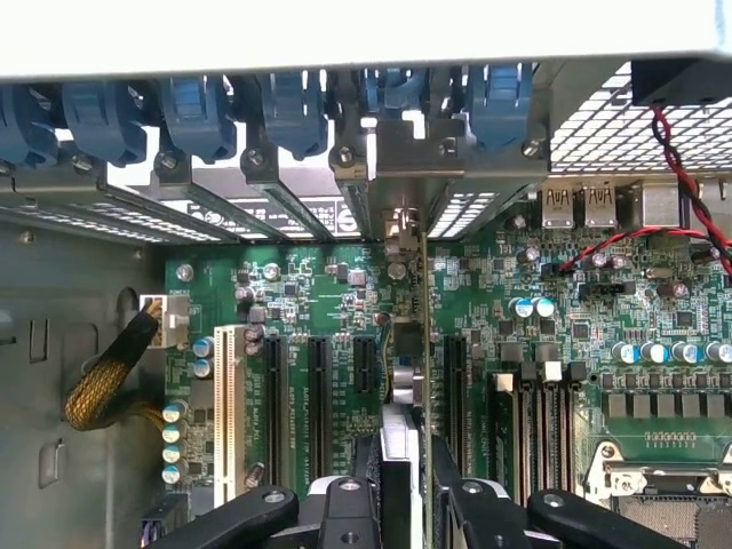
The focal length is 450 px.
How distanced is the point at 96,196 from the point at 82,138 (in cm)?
2.0

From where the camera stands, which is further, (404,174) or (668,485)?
(668,485)

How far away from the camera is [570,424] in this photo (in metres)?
0.199

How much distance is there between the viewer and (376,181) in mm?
103

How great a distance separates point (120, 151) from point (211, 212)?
0.051 m

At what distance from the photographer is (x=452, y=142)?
9.8 cm

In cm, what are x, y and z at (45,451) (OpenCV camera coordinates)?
(-10.8, 5.8, 15.0)

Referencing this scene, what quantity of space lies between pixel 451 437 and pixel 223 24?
0.611ft

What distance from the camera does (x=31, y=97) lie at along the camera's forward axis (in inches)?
3.71

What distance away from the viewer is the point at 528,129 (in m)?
0.098

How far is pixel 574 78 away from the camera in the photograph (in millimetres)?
96

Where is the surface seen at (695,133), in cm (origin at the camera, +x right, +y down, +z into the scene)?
(9.6, -4.2, 12.9)

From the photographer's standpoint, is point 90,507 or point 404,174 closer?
point 404,174

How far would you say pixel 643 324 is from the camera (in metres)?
0.202

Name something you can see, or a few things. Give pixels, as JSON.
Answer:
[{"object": "gpu", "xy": [424, 343]}]

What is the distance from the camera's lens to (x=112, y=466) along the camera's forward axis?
18.5 cm

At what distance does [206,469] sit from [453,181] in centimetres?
18.1

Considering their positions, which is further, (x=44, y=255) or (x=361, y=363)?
(x=361, y=363)
